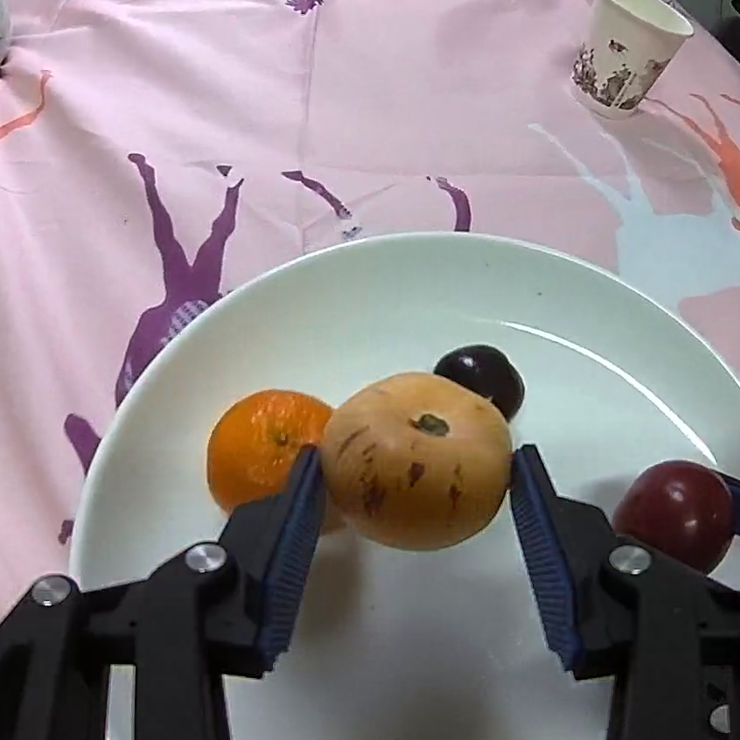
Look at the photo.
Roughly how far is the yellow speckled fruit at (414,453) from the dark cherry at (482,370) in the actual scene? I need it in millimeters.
85 millimeters.
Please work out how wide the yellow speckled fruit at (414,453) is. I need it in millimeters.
39 millimeters.
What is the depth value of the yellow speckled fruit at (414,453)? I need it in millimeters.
102 millimeters.
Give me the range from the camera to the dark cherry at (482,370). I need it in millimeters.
183 millimeters.
